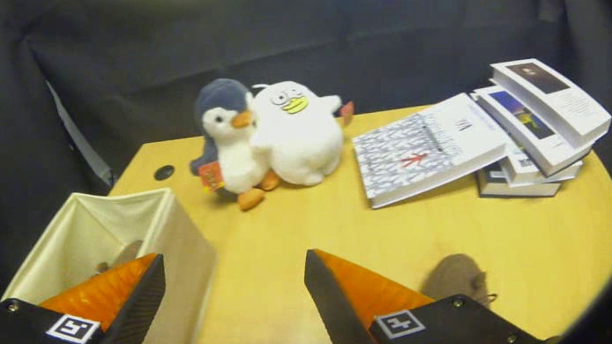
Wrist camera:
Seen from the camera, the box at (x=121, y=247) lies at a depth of 416 mm.
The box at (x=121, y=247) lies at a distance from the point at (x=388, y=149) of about 501 mm.
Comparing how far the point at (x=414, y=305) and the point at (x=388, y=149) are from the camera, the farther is the point at (x=388, y=149).
